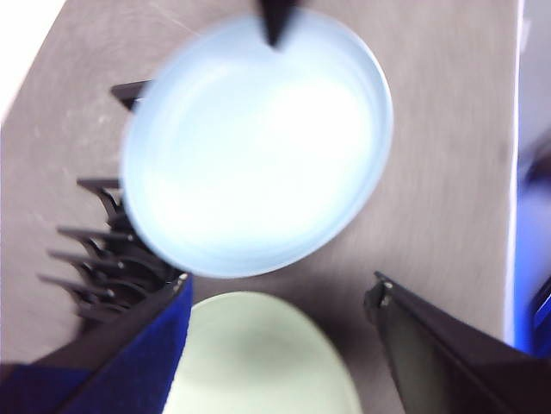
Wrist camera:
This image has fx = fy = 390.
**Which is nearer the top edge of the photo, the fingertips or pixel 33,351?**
the fingertips

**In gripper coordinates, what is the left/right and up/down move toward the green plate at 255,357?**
left: 2.3 cm and down: 15.3 cm

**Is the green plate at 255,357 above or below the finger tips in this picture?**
below

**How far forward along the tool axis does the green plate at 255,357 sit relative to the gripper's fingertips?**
14.9 cm

